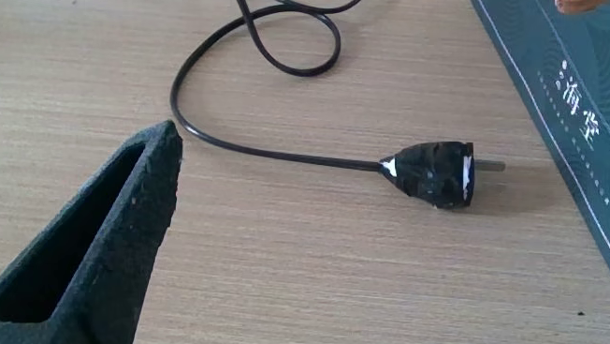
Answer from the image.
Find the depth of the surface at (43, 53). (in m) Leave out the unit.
0.386

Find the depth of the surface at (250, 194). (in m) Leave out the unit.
0.301

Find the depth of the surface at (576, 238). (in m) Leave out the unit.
0.267

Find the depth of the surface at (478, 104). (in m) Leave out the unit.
0.330

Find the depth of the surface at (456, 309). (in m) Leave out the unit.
0.249

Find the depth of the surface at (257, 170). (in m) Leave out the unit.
0.312

